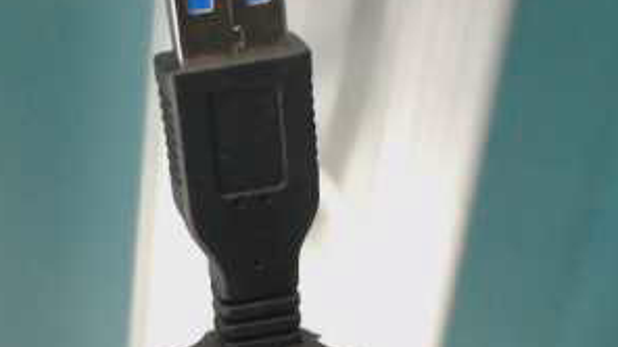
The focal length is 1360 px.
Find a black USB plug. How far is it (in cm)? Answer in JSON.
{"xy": [234, 74], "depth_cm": 14.4}
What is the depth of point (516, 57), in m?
0.280
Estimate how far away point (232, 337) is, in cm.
15.5
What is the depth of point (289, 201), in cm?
15.2
